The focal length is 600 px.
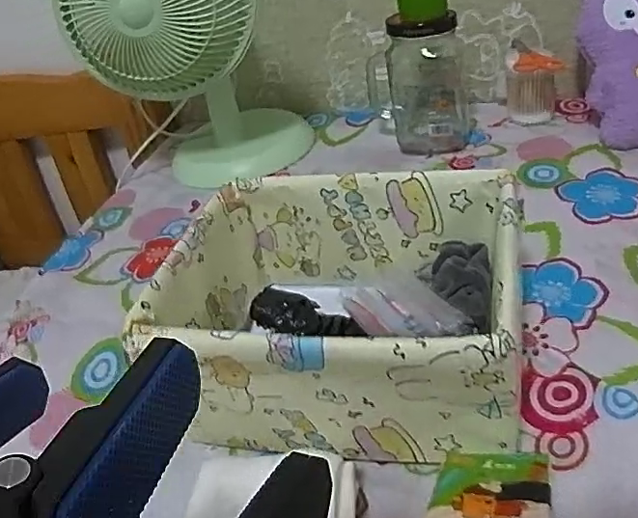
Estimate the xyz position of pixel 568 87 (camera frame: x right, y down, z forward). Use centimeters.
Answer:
(29.8, -20.5, 64.8)

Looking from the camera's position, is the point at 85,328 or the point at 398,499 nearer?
the point at 398,499

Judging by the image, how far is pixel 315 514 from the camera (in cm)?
10.8

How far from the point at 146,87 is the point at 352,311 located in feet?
1.105

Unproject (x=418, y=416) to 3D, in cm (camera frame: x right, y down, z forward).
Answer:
(4.5, 7.6, 27.5)

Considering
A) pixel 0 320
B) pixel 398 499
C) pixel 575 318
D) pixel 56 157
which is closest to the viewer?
pixel 398 499

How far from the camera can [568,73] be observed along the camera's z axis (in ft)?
2.089

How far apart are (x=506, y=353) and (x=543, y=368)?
0.118 meters

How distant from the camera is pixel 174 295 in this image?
332mm

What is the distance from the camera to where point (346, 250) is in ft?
1.320

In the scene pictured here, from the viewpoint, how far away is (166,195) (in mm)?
635

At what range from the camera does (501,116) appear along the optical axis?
25.06 inches

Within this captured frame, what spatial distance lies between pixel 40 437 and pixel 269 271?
0.692ft

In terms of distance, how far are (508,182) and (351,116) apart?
0.405 metres

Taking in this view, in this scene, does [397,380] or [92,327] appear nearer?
[397,380]

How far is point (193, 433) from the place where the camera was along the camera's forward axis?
33.6cm

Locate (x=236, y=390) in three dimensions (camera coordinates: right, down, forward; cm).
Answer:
(-4.2, 6.6, 29.2)

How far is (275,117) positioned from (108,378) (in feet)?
1.328

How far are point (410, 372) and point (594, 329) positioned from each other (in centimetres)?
16.5

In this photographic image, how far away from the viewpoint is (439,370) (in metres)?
0.248

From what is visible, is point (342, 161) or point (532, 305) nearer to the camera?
point (532, 305)

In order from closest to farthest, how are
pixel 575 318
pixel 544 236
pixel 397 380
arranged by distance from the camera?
pixel 397 380
pixel 575 318
pixel 544 236

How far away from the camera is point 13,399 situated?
0.481 ft
